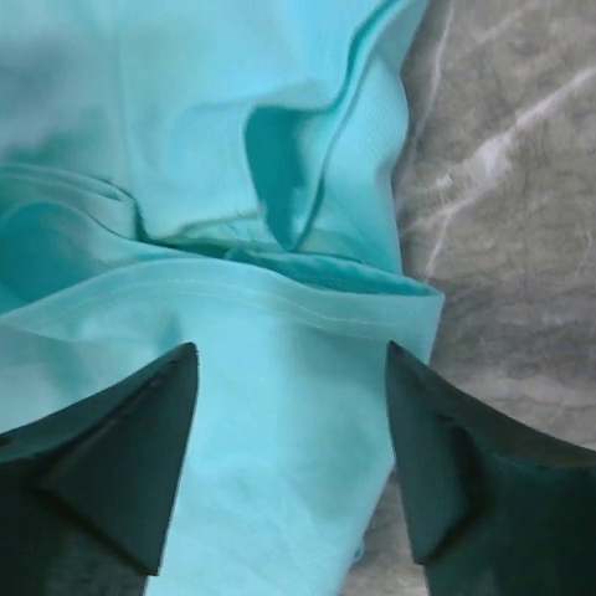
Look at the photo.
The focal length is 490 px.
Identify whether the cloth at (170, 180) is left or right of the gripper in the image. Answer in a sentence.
It's left for the cloth at (170, 180).

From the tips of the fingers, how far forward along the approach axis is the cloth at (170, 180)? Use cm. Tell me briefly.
The cloth at (170, 180): 6.4 cm.

